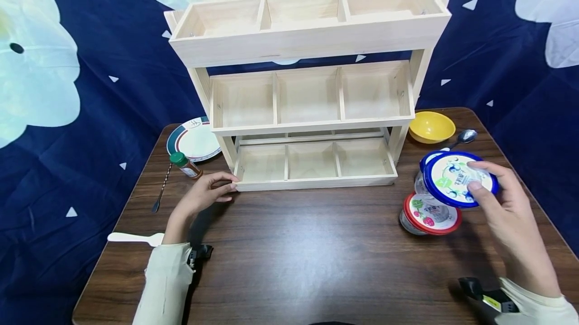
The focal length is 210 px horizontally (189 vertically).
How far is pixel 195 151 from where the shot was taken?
0.659 metres

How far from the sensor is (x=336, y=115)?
0.456 meters

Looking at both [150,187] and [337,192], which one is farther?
[150,187]

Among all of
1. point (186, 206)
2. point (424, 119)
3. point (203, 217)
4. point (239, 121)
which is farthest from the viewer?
point (424, 119)

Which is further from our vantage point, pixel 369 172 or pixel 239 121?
pixel 369 172

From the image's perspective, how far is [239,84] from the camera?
1.556ft

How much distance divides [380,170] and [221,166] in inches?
17.58

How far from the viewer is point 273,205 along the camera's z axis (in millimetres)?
530

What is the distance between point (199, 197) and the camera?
438 millimetres

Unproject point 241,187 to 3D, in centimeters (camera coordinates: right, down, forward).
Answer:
(-13.9, 7.2, 53.5)

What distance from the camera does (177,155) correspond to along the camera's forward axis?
52.5 cm

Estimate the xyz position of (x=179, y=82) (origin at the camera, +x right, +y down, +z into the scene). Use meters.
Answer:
(-0.347, -0.259, 0.626)

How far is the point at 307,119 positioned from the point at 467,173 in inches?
11.79

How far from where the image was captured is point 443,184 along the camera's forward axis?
1.071 feet

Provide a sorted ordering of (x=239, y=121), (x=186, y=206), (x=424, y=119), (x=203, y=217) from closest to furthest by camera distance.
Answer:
1. (x=186, y=206)
2. (x=239, y=121)
3. (x=203, y=217)
4. (x=424, y=119)

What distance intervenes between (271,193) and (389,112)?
347mm

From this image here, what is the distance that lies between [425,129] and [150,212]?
30.72 inches

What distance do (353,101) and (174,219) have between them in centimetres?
44.7

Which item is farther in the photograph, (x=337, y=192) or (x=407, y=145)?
(x=407, y=145)

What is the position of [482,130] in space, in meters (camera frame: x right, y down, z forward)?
(0.540, -0.100, 0.617)

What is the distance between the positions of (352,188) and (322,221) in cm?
12.3

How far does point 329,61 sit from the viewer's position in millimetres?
515

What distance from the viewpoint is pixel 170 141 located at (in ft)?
2.189
